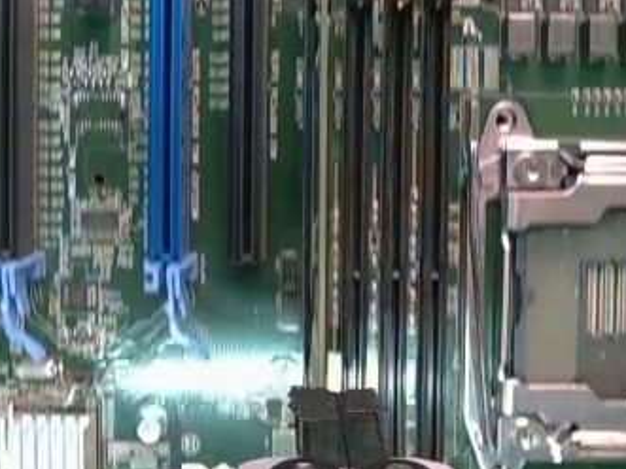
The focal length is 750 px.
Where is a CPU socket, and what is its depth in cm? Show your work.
Location: (615, 345)
Opposite edges: (616, 460), (622, 141)
Apparent span = √((622 - 616)² + (460 - 141)²) = 319 px
Real span ≈ 8.4 cm
Distance = focal length × real span / apparent span = 750 × 8.4 / 319 = 19.7 cm
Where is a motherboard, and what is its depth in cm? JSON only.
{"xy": [195, 89], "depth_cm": 19.8}
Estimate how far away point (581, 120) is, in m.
0.198
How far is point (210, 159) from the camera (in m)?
0.199
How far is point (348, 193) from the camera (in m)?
0.197
